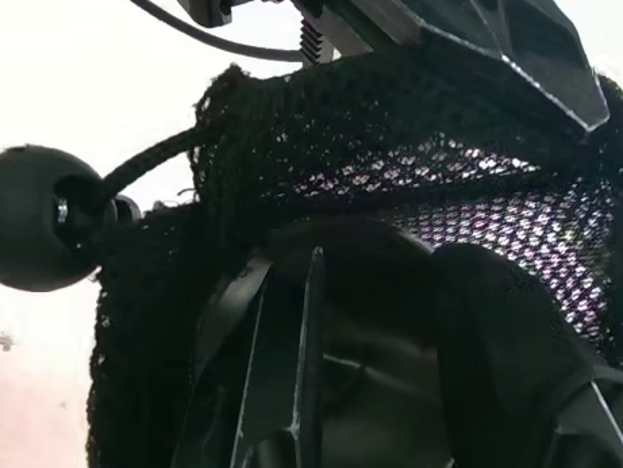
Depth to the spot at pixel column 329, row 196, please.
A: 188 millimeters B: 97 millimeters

B

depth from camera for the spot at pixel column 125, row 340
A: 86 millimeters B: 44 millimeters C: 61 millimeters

A

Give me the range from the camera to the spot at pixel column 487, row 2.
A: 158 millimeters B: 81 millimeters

B

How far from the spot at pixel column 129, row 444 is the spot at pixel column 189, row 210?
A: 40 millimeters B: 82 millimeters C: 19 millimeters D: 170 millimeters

A

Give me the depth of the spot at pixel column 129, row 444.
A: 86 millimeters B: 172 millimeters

A

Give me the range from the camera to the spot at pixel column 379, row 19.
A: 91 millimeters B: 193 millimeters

A

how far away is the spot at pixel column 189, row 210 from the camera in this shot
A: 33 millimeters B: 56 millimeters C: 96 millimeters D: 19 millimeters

C

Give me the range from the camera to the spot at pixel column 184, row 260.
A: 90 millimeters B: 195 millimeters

A

